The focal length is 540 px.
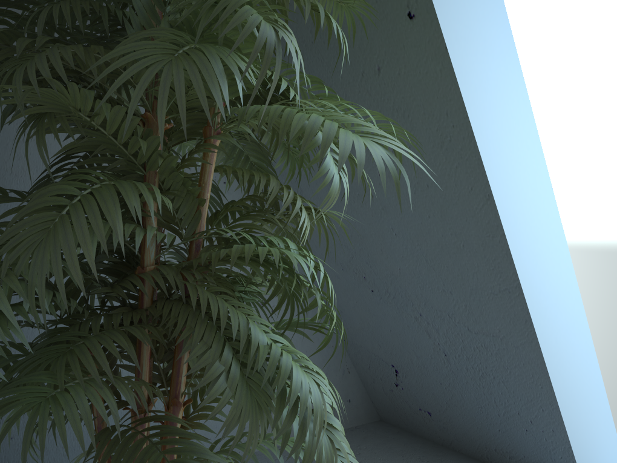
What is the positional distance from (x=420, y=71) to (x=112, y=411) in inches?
47.1

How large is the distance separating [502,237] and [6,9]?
4.60ft

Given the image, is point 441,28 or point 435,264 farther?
point 435,264

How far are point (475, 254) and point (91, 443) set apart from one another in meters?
1.31

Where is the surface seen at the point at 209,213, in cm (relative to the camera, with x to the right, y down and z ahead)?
(-41, -8, 224)

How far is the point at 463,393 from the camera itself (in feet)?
7.49

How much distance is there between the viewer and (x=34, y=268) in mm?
663

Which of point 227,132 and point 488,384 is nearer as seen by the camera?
point 227,132

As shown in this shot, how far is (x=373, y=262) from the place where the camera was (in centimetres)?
218

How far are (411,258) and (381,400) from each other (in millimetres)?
1163

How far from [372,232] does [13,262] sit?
152 centimetres

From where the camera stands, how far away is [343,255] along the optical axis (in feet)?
7.56

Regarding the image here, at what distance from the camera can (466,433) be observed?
96.9 inches

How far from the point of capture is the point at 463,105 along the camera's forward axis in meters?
1.48

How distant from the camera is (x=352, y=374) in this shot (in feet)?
9.31

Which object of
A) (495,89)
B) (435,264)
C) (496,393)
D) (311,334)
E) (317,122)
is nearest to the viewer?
(317,122)

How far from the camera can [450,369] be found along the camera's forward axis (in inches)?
88.5

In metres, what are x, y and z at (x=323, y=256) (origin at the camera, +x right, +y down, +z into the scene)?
(0.07, 0.11, 2.41)

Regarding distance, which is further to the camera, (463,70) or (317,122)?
(463,70)

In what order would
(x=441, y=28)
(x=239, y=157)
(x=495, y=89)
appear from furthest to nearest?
(x=495, y=89) > (x=441, y=28) > (x=239, y=157)

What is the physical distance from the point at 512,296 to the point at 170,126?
4.29ft

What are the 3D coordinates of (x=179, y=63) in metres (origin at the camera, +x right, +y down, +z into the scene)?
(-0.14, -0.18, 0.59)

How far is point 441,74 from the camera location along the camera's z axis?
4.82ft
